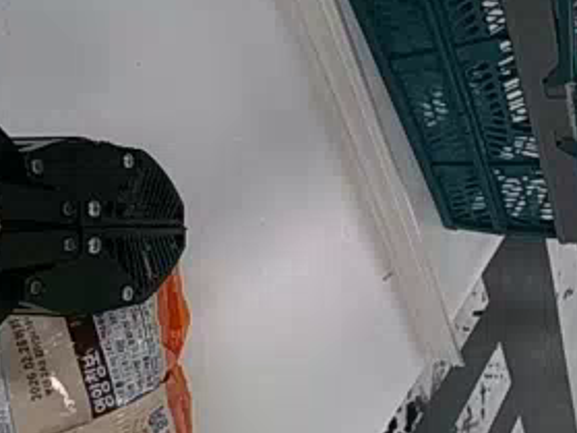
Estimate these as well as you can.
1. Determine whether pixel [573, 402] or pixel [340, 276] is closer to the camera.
pixel [340, 276]
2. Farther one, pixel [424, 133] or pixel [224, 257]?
pixel [424, 133]
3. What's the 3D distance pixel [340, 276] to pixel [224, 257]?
around 0.12 m
